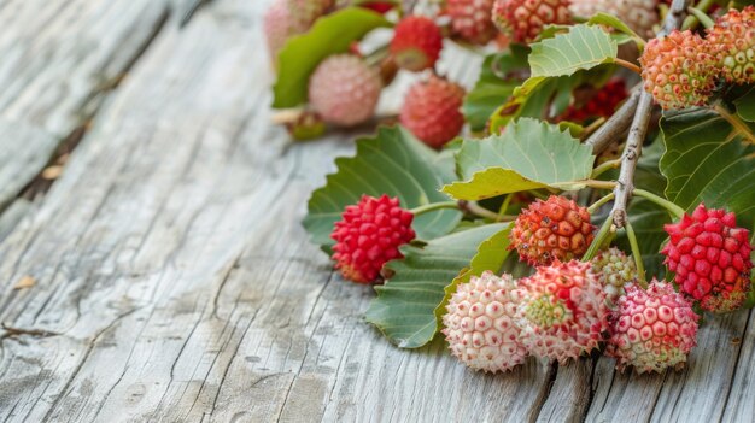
Quick check: width of the green leaf at (385, 177)? Report lengths in meters. Reply in plain English.
The span of the green leaf at (385, 177) from edge to edge is 0.032 metres.
The small red fruit at (710, 258) width? Report lengths in meters. Reply in plain English.
The true width of the small red fruit at (710, 258) is 0.024 metres.
Determine whether the small red fruit at (710, 258) or the green leaf at (385, 177) is closer to the camera. Reply in plain English.
Comparing the small red fruit at (710, 258) and the green leaf at (385, 177), the smaller distance from the camera belongs to the small red fruit.
